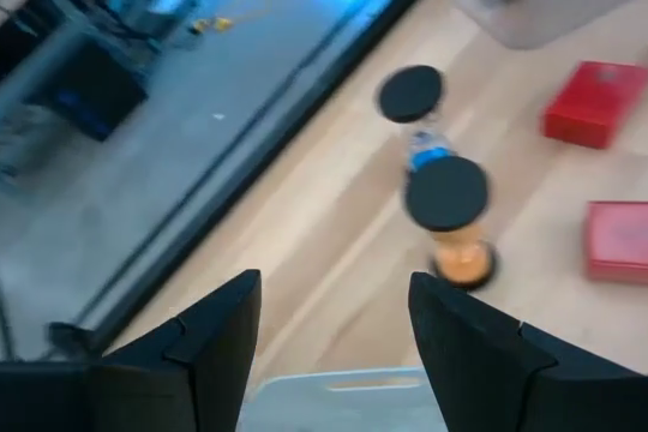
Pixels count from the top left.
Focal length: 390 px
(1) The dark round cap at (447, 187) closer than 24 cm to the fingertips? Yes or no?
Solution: Yes
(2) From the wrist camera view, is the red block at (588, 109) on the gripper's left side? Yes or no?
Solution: No
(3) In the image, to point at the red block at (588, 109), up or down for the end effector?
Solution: Up from the camera's view.
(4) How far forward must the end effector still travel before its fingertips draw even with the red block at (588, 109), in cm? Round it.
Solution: Around 19 cm to go.
